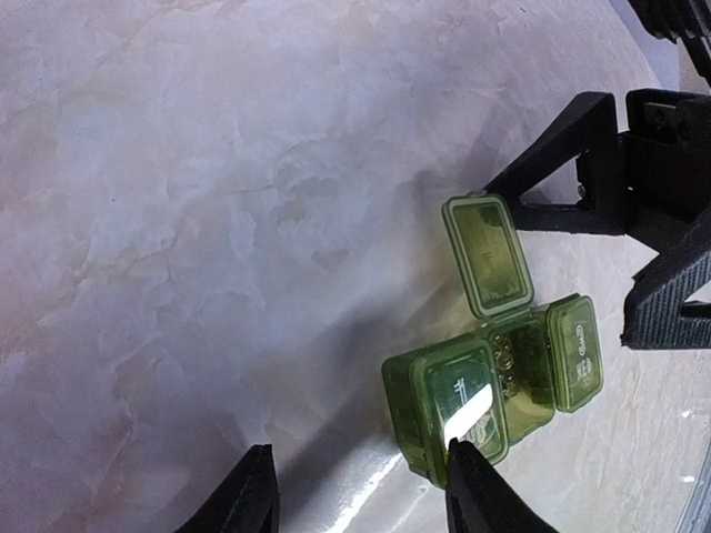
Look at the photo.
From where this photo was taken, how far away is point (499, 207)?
Around 5.1 inches.
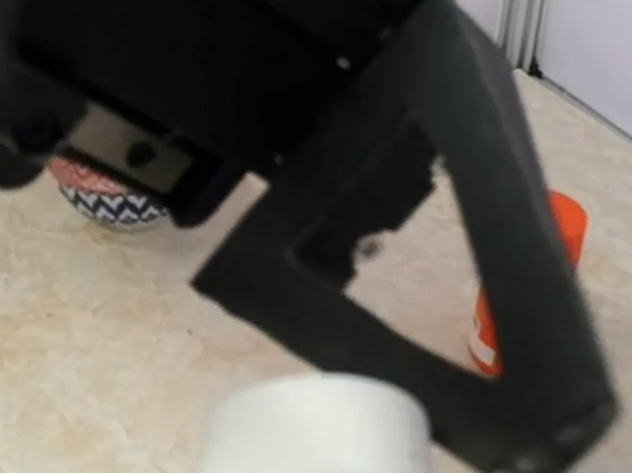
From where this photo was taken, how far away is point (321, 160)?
Around 5.7 inches.
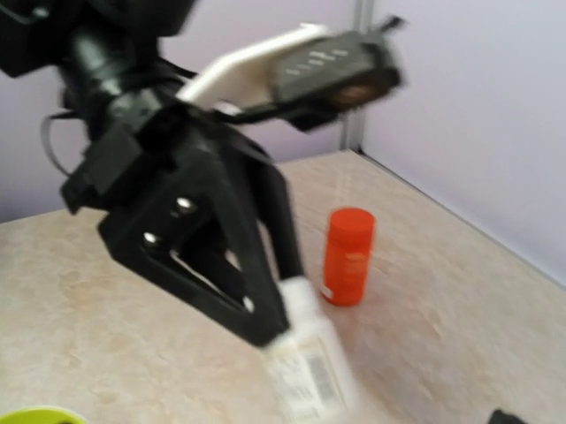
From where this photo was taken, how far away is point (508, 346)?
Around 18.2 inches.
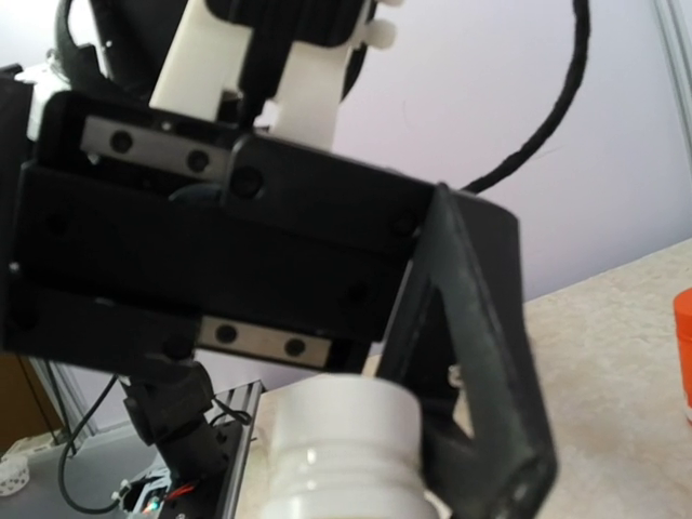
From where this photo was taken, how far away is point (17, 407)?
Around 31.9 inches.
